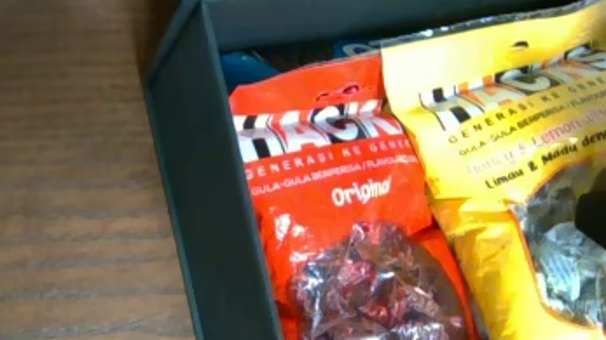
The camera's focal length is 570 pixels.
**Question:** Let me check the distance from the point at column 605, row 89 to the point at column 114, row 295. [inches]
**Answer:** Roughly 8.7 in.

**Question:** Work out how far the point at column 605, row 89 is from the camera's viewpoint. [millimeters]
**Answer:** Roughly 256 mm.

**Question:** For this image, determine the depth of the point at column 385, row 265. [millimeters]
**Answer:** Roughly 225 mm.

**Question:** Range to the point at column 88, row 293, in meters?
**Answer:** Roughly 0.221 m.

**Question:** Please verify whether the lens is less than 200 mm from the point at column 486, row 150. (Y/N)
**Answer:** N.

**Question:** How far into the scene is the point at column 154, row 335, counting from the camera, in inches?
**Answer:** Roughly 9.1 in.

